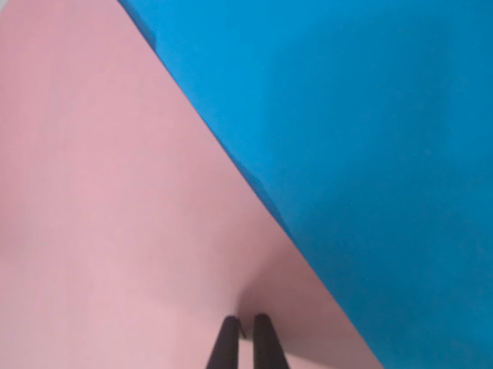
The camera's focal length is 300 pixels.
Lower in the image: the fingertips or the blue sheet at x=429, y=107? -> The fingertips
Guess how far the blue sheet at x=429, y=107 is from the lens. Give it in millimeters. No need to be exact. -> Around 80 mm
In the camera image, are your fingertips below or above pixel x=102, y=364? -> Above
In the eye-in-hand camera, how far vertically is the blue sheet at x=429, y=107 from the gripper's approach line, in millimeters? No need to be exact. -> 62 mm up
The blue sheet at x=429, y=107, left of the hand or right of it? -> Right
